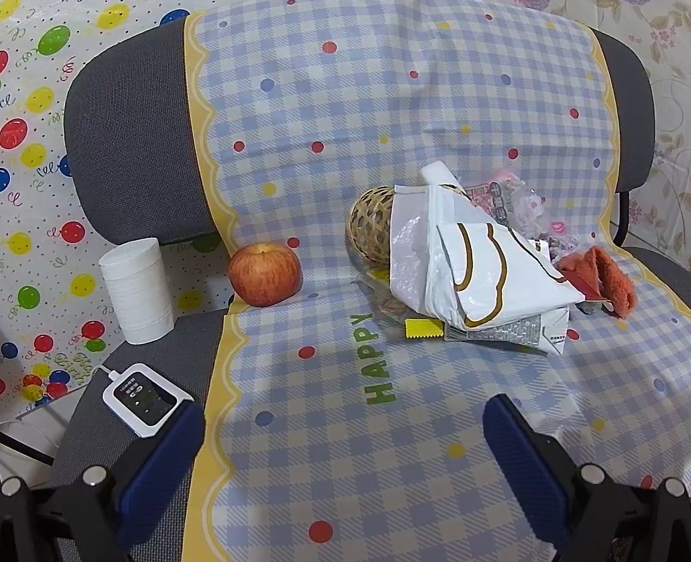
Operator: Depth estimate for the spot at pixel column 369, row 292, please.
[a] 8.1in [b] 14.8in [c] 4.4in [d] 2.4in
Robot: b
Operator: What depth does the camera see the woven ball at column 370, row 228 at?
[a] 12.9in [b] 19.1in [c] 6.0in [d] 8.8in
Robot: a
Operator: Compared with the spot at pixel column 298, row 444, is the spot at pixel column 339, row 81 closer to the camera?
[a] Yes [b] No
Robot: b
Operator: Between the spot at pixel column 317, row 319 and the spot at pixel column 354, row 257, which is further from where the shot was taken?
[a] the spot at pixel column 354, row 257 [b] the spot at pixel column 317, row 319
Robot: a
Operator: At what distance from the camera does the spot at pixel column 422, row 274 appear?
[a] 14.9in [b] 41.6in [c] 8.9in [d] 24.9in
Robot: c
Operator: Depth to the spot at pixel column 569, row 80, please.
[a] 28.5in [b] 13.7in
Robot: b
